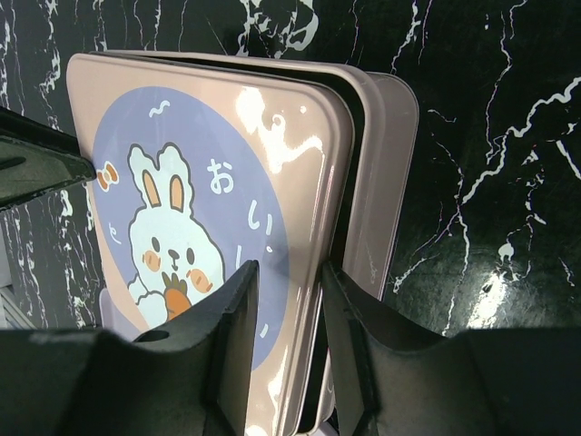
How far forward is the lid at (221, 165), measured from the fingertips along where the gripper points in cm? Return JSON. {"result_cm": 3.8}
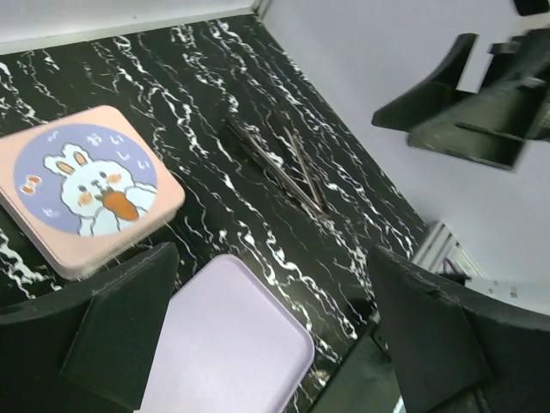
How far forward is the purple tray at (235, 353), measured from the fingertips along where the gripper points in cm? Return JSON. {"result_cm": 7.2}
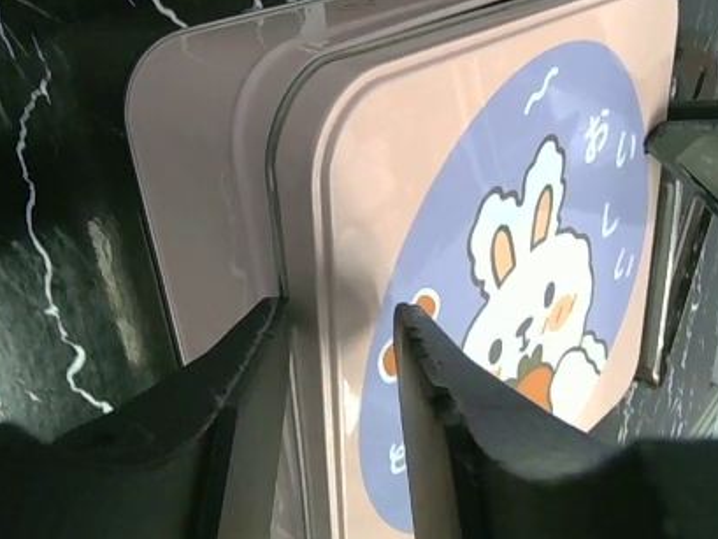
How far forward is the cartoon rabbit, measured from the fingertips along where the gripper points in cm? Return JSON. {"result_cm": 4.5}
